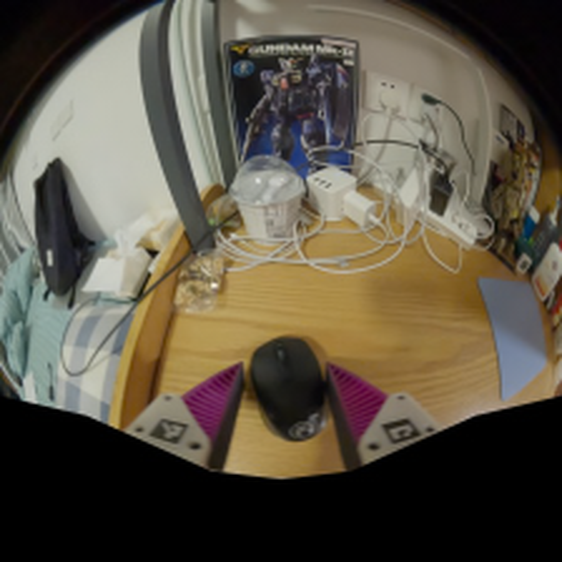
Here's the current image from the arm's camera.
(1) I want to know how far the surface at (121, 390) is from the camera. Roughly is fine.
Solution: It's roughly 0.15 metres from the lens.
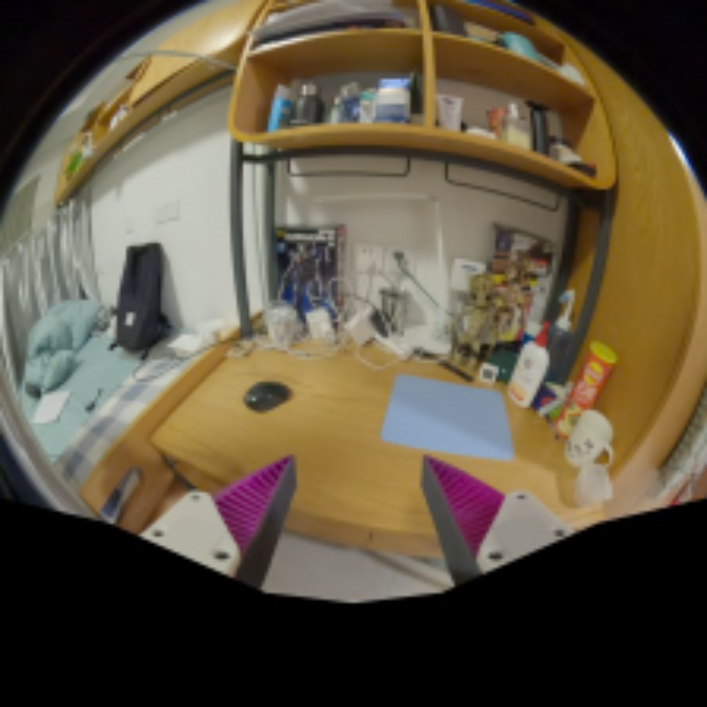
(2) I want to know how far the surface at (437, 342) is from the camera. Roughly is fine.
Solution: It's roughly 0.75 metres from the lens.
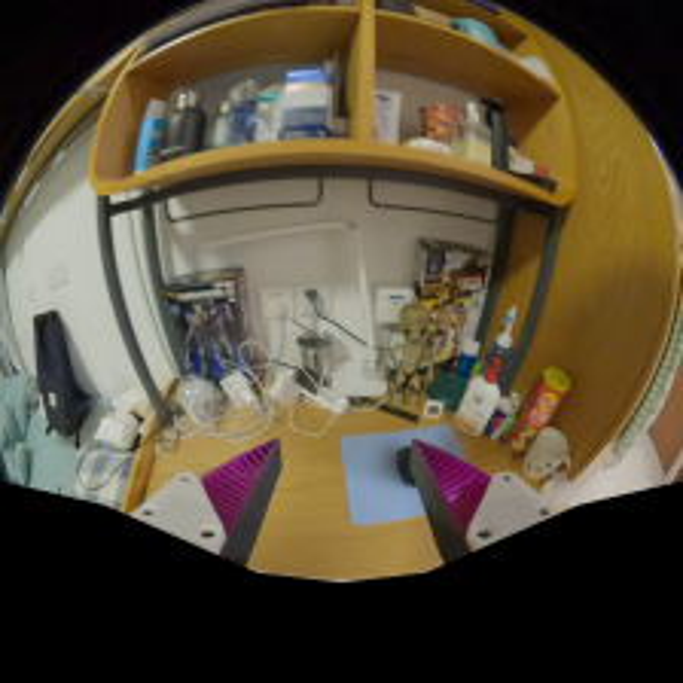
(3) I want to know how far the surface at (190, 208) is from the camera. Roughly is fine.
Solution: It's roughly 0.49 metres from the lens.
